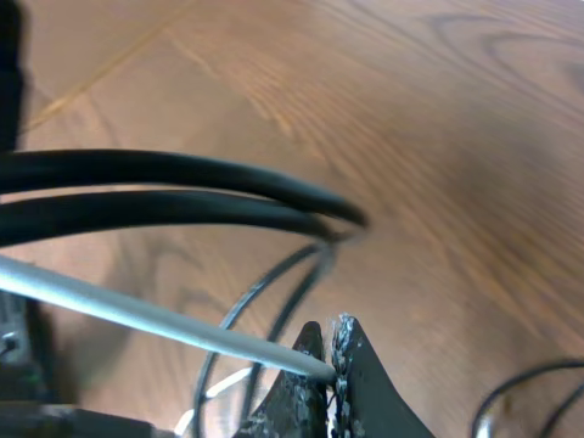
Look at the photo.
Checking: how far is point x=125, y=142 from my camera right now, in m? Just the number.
0.647
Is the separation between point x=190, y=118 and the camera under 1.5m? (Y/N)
Y
